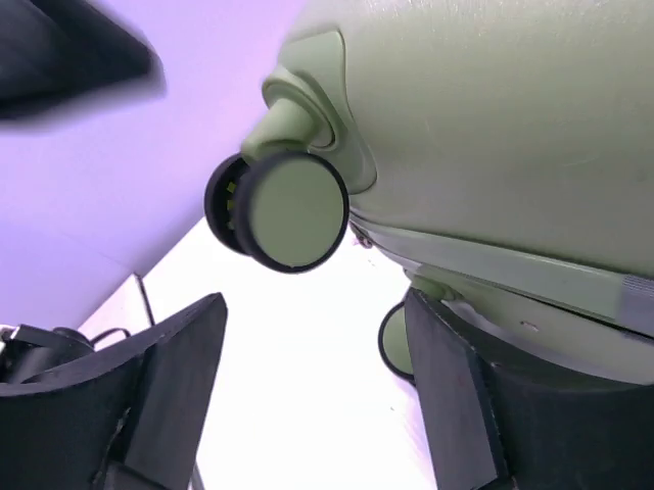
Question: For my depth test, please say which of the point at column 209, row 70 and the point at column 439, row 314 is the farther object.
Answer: point at column 209, row 70

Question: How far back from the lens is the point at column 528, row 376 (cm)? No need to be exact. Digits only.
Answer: 7

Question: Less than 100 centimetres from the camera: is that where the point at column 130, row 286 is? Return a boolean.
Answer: True

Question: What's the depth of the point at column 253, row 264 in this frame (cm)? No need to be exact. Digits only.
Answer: 48

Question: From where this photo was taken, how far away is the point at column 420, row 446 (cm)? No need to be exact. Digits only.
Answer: 25

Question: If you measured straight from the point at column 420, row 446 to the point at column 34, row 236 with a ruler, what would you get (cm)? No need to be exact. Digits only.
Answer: 61

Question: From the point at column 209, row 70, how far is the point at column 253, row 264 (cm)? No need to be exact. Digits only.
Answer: 33

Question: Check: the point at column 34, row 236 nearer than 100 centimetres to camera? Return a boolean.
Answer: True

